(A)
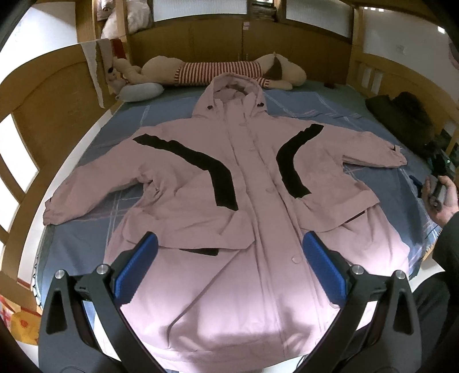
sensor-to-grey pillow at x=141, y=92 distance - 0.806 m
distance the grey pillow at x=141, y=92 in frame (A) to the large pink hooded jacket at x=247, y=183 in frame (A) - 0.856 m
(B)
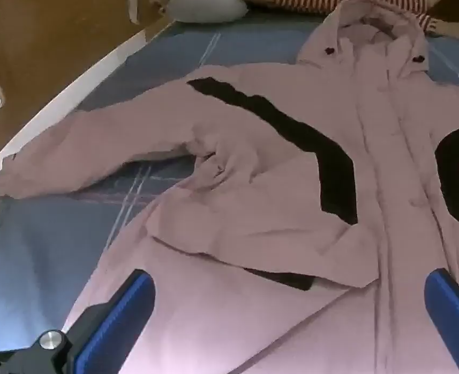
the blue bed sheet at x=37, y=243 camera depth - 0.391 m
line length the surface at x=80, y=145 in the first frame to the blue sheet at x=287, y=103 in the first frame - 0.962 m
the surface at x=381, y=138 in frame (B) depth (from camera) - 0.428 m
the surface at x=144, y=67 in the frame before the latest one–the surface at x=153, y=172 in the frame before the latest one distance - 0.912 m
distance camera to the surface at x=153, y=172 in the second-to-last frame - 0.359 m
